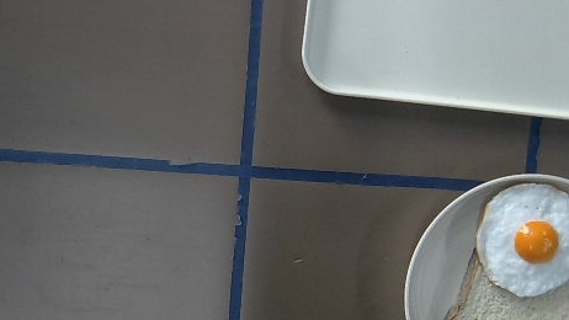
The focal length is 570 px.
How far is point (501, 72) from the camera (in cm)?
47.0
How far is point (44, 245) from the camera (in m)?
0.489
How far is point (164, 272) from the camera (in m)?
0.490
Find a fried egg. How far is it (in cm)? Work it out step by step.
Position in the image: (535, 232)
Edges: (507, 288), (557, 189)
Size in the image = sqrt((557 - 507)^2 + (288 - 189)^2) = 111 px
True size: about 8.9 cm
Depth = focal length * true size / size in the image = 570 * 8.9 / 111 = 45.7 cm
